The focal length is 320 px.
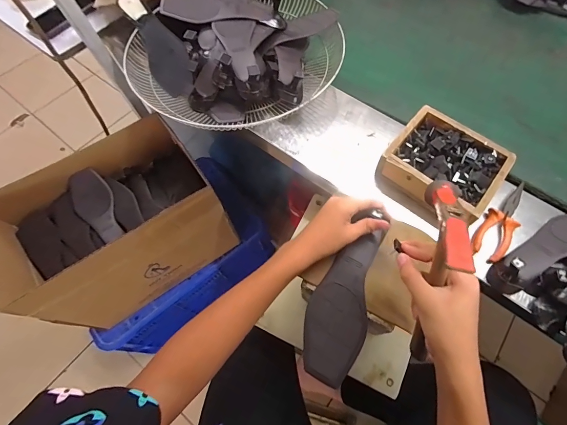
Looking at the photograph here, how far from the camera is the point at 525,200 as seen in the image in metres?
0.54

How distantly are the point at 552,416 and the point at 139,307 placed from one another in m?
1.38

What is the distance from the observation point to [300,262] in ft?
1.47

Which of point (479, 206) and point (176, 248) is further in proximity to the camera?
point (176, 248)

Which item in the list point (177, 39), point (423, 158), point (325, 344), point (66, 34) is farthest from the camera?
point (66, 34)

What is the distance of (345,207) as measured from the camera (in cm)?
44.3

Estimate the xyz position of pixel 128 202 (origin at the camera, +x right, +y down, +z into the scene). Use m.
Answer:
(-0.392, -0.030, 0.857)

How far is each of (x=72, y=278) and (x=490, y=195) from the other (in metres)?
0.81

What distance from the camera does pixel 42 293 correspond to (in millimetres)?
701

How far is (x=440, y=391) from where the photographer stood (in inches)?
13.54

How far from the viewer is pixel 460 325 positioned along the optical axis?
32.1 cm

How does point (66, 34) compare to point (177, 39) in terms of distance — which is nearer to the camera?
point (177, 39)

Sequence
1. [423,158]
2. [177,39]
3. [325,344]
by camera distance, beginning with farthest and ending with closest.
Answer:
1. [177,39]
2. [423,158]
3. [325,344]

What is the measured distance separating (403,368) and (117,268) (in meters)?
0.63

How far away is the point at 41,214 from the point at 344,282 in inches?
31.79

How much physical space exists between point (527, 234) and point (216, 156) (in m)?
0.96

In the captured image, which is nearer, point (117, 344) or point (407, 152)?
point (407, 152)

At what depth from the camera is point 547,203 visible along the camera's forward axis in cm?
53.8

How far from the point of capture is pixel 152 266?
0.86 meters

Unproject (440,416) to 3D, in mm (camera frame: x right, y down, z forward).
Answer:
(169, 216, 346)

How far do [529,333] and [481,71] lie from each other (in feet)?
3.23

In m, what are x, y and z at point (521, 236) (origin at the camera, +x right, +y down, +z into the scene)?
(0.395, 0.039, 0.502)

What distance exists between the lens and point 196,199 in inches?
29.11
